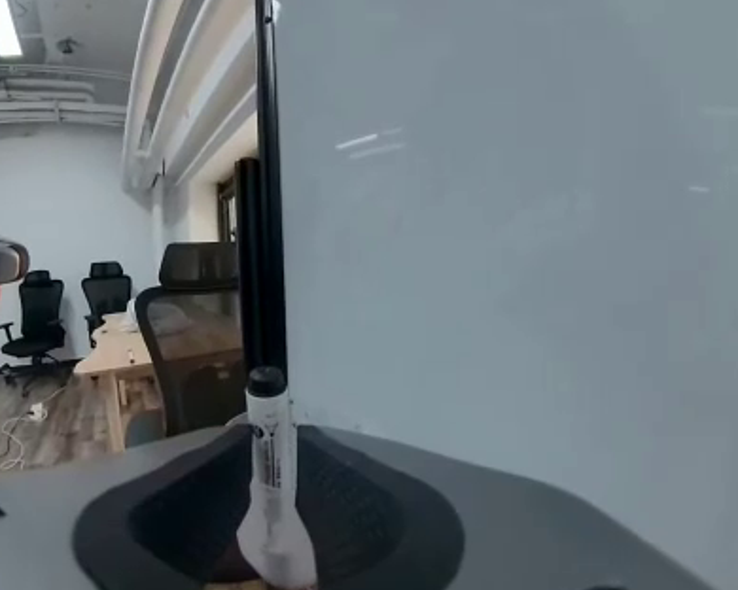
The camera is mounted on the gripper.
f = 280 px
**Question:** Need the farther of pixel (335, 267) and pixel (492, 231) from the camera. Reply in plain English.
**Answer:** Checking pixel (335, 267) against pixel (492, 231), the farther from the camera turns out to be pixel (335, 267).

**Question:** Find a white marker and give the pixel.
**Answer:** (267, 462)

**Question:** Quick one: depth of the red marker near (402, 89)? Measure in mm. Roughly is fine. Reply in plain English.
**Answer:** I can't see the red marker here.

